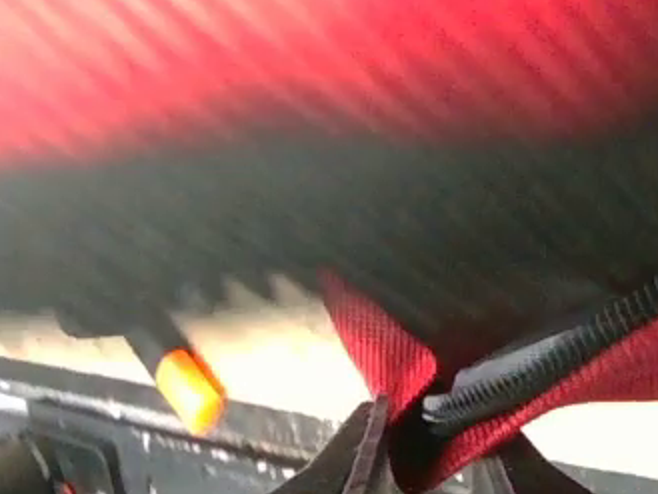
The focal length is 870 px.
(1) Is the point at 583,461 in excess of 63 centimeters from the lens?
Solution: No
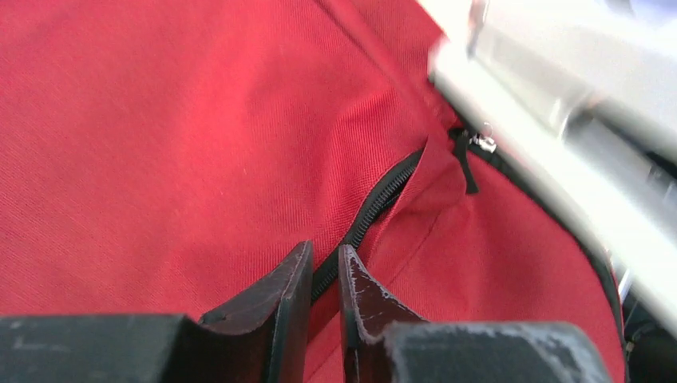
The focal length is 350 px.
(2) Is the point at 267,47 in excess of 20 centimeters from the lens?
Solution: No
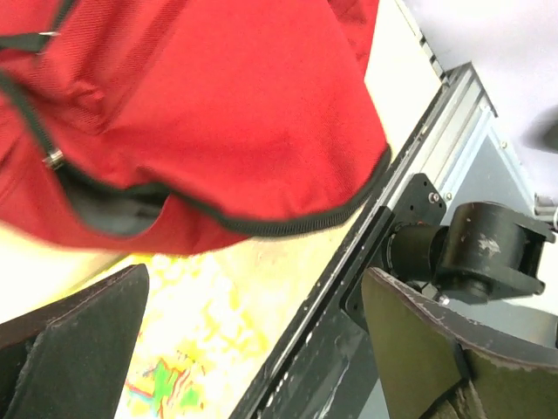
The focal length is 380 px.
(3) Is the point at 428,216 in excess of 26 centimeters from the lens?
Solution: Yes
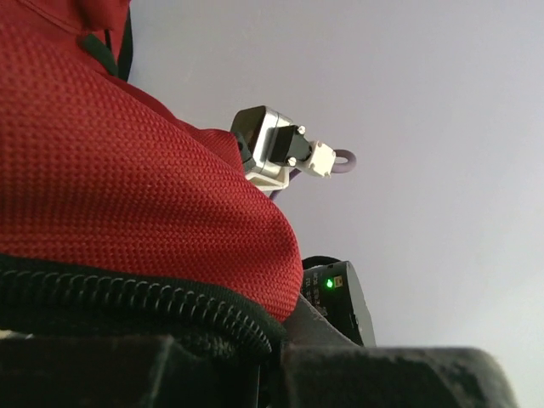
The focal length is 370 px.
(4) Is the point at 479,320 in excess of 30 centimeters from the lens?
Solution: Yes
